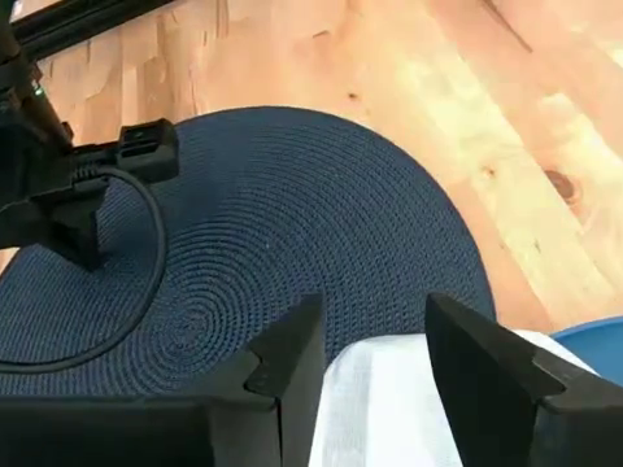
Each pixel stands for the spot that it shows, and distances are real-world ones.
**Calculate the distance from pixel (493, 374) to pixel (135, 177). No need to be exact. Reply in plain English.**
It comes to 0.25m.

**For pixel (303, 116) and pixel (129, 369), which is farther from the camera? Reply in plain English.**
The farther one is pixel (303, 116).

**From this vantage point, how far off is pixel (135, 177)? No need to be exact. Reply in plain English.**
That's 0.27m.

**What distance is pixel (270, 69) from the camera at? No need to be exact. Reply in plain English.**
The depth is 0.40m.

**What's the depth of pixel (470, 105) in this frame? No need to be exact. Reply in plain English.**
Approximately 0.31m.

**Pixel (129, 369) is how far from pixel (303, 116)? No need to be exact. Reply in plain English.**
My estimate is 0.23m.

